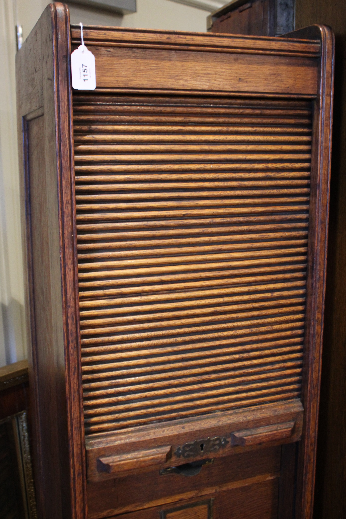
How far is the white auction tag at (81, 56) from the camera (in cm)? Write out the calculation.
Edge pixels: (81, 22), (83, 89)
True span: about 11.5 cm
Span in the image = sqrt((83 - 81)^2 + (89 - 22)^2) = 67 px
Focal length: about 460 px
Depth = focal length * true span / span in the image = 460 * 11.5 / 67 = 79.0 cm
